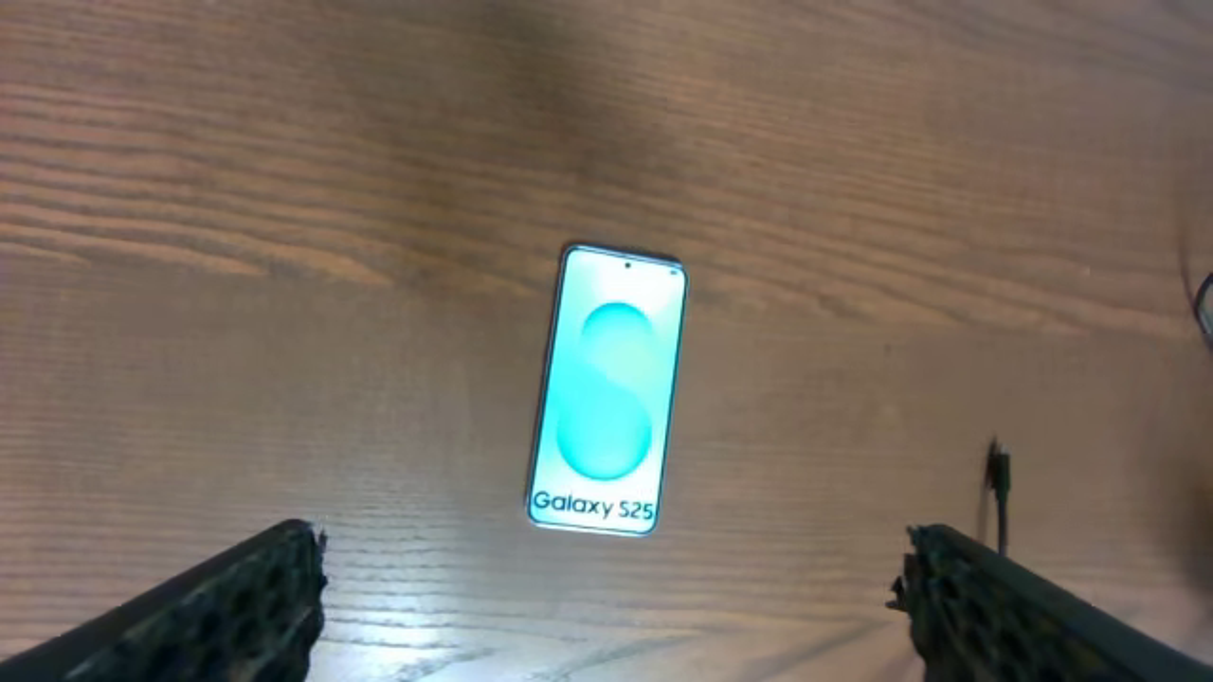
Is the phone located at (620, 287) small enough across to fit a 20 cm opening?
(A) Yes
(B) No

(A) Yes

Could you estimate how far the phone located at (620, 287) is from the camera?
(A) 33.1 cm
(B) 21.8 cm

(A) 33.1 cm

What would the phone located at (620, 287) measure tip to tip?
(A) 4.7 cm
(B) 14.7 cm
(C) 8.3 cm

(B) 14.7 cm

